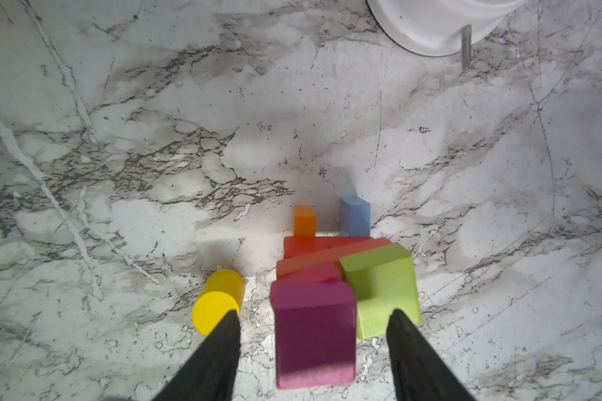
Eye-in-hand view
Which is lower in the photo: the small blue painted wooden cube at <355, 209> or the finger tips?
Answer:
The finger tips.
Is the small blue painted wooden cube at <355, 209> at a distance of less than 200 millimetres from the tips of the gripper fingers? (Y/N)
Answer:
Y.
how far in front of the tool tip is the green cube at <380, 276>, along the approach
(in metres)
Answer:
0.017 metres.
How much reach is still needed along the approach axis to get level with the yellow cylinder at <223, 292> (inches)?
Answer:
2.1 inches.
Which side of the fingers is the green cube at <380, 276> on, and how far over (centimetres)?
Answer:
3.0 centimetres right.
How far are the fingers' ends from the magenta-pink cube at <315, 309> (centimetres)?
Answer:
1.0 centimetres.
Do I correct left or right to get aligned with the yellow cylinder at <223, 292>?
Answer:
Left.
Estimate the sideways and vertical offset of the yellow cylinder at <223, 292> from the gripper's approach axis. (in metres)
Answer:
0.055 metres left; 0.043 metres down.
